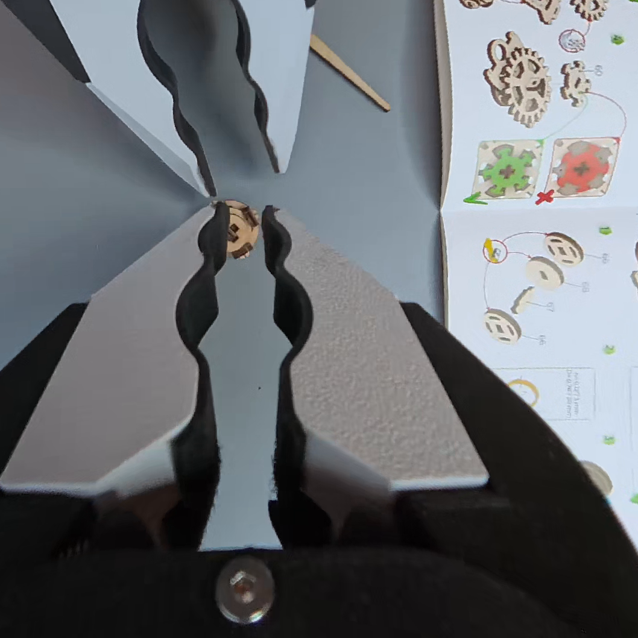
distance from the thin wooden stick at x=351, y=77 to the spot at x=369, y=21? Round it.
Roughly 0.03 m
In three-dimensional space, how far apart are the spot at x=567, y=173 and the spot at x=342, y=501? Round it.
Roughly 0.18 m
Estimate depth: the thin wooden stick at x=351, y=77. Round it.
Roughly 0.20 m
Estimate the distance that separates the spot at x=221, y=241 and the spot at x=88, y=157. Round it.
Roughly 0.11 m
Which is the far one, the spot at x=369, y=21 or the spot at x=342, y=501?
The spot at x=369, y=21
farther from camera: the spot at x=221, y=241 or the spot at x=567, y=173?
The spot at x=567, y=173
